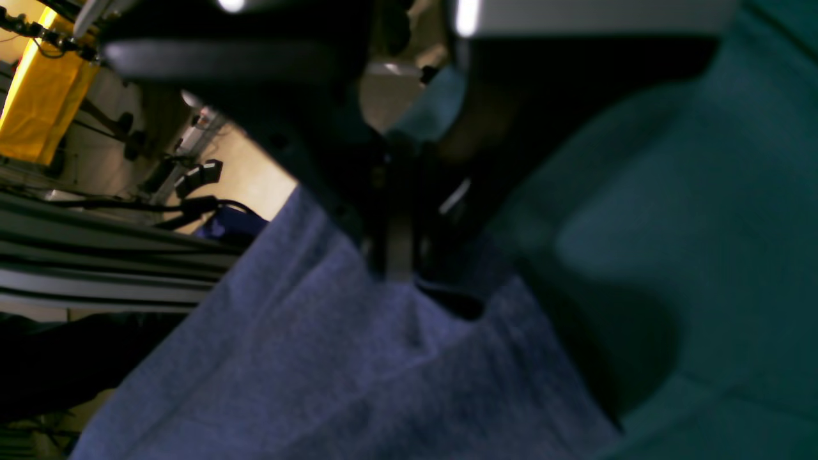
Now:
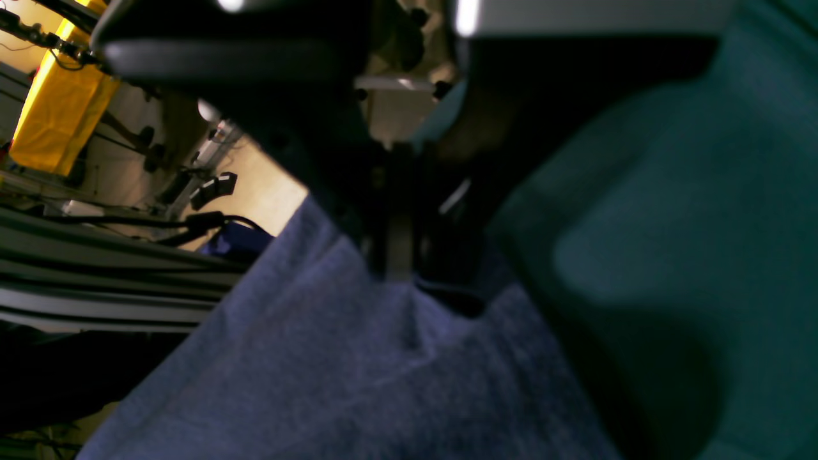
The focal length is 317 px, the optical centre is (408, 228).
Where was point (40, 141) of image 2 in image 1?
[23, 131]
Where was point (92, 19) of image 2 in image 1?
[75, 7]
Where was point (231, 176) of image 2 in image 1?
[217, 164]
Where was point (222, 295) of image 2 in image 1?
[219, 277]
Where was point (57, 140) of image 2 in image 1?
[38, 130]
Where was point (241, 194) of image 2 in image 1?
[228, 182]
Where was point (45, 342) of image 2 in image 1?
[41, 331]
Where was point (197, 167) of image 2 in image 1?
[180, 155]
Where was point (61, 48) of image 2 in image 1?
[43, 36]
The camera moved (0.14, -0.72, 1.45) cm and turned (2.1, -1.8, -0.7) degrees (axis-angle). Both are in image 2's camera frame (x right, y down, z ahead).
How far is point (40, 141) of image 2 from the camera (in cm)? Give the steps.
Match in image 1: (23, 131)
Lens distortion: too large to triangulate
Estimated depth ≈ 149.3 cm
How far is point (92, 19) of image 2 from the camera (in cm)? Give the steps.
Match in image 1: (75, 7)
Lens distortion: too large to triangulate
Estimated depth ≈ 107.4 cm
